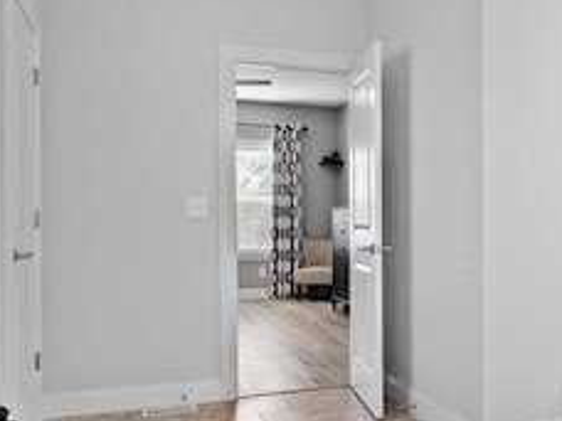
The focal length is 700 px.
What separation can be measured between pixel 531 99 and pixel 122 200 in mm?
2281

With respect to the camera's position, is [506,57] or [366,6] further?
[366,6]

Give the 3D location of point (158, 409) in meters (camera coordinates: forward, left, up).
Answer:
(4.00, 0.63, -1.09)

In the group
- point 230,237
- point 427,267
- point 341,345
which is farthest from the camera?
point 341,345

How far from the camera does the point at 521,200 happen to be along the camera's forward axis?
3015mm

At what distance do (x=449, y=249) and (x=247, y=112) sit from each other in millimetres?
6430

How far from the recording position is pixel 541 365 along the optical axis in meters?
3.02

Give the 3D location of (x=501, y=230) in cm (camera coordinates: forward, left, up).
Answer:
(299, -98, -9)

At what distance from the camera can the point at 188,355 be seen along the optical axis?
4.15 metres

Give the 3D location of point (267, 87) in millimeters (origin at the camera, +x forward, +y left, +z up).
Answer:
(8376, 92, 1413)

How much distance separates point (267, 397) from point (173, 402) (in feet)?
1.72

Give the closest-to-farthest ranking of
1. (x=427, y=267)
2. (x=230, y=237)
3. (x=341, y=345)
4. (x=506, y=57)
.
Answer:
(x=506, y=57) → (x=427, y=267) → (x=230, y=237) → (x=341, y=345)

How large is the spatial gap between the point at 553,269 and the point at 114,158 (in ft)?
7.96

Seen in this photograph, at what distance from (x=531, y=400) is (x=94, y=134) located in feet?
8.77

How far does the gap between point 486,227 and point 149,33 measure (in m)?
2.26

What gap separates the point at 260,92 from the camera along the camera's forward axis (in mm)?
8753

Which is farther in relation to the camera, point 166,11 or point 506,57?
point 166,11

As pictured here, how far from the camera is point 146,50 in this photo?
4167 millimetres

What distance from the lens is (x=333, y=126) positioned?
31.7ft

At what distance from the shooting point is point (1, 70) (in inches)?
111

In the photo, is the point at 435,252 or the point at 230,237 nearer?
the point at 435,252

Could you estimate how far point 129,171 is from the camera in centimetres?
413

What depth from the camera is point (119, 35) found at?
4.13 metres
